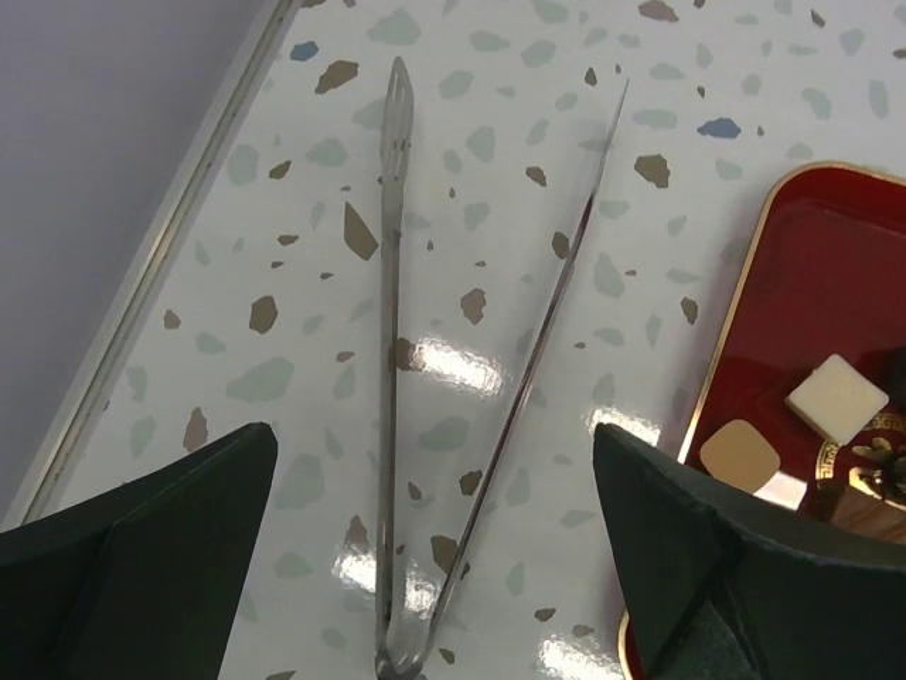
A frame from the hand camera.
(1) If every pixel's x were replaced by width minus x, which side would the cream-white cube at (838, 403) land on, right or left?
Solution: left
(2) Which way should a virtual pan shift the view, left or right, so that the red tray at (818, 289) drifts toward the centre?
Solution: right
